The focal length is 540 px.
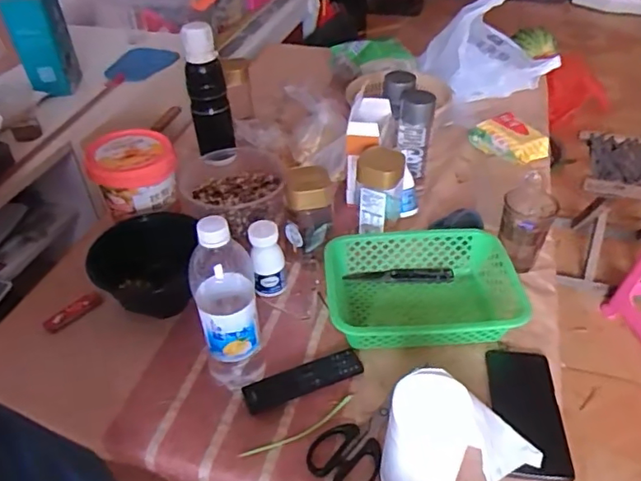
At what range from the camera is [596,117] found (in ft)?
6.279

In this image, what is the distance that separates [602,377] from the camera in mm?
1158

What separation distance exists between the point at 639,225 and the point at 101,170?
1.323 m

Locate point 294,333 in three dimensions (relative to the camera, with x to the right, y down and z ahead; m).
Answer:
(-0.034, 0.122, 0.704)

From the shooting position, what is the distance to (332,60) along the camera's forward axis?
4.265 ft

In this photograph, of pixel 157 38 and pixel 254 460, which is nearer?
pixel 254 460

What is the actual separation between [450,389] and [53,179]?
82.5 cm

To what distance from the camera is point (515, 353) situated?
26.63 inches

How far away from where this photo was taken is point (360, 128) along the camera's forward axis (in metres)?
0.826

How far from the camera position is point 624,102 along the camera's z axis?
208.7cm

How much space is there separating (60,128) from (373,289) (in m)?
0.616

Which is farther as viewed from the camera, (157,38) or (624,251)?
(624,251)

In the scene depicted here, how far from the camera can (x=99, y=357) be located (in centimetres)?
71.8

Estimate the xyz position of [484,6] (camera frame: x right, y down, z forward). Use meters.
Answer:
(0.336, -0.479, 1.100)

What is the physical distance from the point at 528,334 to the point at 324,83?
819mm

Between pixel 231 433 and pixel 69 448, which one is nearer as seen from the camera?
pixel 69 448

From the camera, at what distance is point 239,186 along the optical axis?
2.912ft

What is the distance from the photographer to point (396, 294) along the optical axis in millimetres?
768

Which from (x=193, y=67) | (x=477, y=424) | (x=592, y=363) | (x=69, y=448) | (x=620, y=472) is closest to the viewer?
(x=69, y=448)

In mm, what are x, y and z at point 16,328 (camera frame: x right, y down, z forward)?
(-412, 119, 728)

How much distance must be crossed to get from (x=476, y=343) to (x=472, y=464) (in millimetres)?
168

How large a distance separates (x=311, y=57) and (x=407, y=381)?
40.88 inches

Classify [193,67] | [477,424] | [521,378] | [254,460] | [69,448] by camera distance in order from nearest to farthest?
[69,448] → [477,424] → [254,460] → [521,378] → [193,67]
